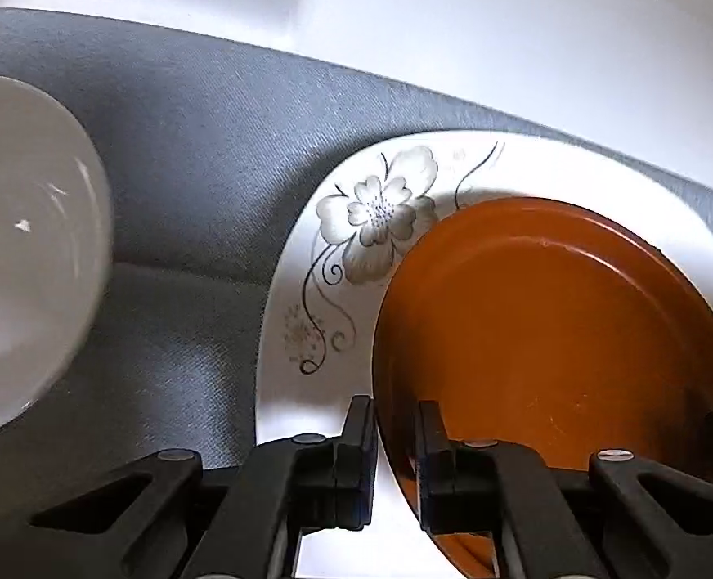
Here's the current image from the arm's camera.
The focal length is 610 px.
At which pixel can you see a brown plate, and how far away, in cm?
[560, 327], 18.7 centimeters
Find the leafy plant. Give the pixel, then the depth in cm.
not in frame
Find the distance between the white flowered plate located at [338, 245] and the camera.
around 21.0 centimeters
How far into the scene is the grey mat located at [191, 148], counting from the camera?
around 23.2 centimeters
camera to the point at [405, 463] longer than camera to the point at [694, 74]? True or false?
false
